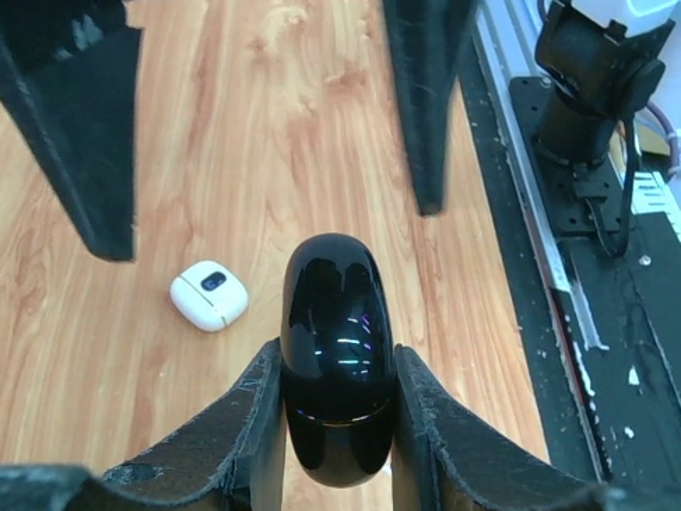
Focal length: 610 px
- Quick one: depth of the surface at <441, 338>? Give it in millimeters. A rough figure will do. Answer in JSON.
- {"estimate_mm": 440}
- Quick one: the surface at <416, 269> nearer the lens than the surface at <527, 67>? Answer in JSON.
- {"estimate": true}
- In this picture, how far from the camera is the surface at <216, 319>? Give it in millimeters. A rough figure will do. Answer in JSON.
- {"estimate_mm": 423}
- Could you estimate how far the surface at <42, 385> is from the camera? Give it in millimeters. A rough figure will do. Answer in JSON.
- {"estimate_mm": 407}
